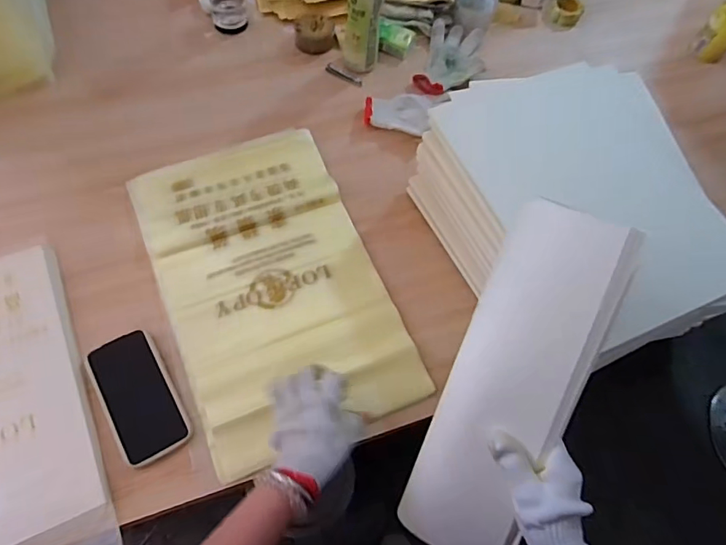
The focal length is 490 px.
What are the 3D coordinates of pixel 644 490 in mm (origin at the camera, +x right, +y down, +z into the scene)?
(817, 636, 1449)

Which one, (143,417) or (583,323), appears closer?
(583,323)

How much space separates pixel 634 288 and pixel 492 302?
0.622 feet

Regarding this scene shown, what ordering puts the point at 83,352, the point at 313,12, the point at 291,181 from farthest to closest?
the point at 313,12 → the point at 291,181 → the point at 83,352

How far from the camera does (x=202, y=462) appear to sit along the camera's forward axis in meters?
0.588

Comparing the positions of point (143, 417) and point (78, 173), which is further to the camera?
point (78, 173)

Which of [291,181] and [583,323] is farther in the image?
[291,181]

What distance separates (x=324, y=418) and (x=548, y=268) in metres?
0.272

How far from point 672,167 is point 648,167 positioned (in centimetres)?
3.0

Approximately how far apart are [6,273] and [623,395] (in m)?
1.583

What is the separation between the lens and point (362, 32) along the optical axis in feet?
2.708

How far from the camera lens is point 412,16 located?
94.5 cm

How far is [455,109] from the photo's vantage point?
2.187ft

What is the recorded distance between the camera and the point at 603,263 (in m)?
0.407

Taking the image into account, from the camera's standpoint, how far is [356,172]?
80.9cm

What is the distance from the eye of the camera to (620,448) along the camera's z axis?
1.497 m

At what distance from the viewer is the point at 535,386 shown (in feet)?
1.504

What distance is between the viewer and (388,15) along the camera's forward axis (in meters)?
0.955

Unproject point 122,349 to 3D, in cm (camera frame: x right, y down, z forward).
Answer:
(-31.1, 10.0, 61.3)

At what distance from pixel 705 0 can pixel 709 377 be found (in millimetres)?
1094

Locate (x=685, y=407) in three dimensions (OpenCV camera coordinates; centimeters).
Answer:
(96.0, 40.4, 149.6)

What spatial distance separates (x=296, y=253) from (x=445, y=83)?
0.420m

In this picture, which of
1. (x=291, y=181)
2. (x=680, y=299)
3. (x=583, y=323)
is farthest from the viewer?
(x=291, y=181)
